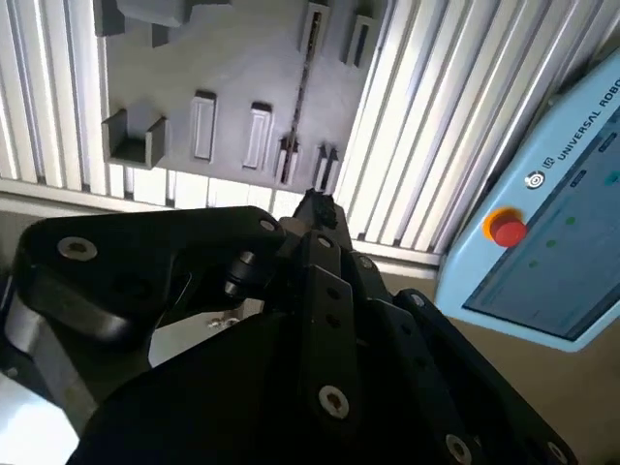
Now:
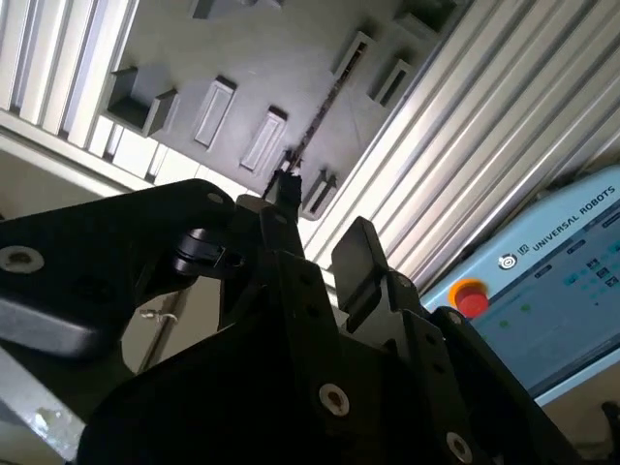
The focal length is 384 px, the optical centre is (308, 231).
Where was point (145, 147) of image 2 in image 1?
[158, 177]
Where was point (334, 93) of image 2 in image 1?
[306, 70]
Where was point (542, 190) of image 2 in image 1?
[553, 95]
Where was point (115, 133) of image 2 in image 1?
[128, 173]
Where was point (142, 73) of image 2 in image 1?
[131, 112]
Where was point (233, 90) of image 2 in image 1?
[214, 100]
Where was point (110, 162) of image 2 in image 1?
[132, 199]
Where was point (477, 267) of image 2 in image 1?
[504, 195]
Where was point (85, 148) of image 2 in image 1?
[108, 194]
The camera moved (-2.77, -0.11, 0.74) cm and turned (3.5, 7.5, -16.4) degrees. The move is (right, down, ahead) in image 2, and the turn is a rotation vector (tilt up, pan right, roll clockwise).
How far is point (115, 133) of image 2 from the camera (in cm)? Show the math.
Same point in image 1: (128, 173)
Lens distortion: small
With the camera's turn undone = (128, 173) rotated by (-3.5, -7.5, 16.4) degrees = (88, 135)
Shift in x = 88 - 115 = -27 px
Pixels from centre = 88 - 308 = -220 px
Depth = (focal length * move right - pixels from centre * move ahead) / shift = (384 * (-2.77) - (-220) * 0.74) / (-27) = (-1063.68 - (-162.8)) / (-27) = -900.88 / (-27) = 33.4 cm
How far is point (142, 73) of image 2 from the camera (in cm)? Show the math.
Same point in image 1: (131, 112)
Lens distortion: small
With the camera's turn undone = (131, 112) rotated by (-3.5, -7.5, 16.4) degrees = (112, 76)
Shift in x = 112 - 142 = -30 px
Pixels from centre = 112 - 308 = -196 px
Depth = (focal length * move right - pixels from centre * move ahead) / shift = (384 * (-2.77) - (-196) * 0.74) / (-30) = (-1063.68 - (-145.04)) / (-30) = -918.64 / (-30) = 30.6 cm
